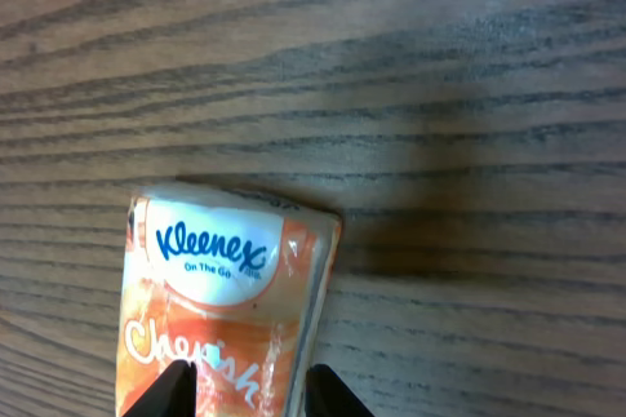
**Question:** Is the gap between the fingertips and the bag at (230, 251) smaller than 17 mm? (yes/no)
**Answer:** No.

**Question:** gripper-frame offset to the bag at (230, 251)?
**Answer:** 6 mm left, 26 mm up, 15 mm forward.

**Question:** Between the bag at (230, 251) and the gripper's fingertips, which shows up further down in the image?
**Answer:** The gripper's fingertips.

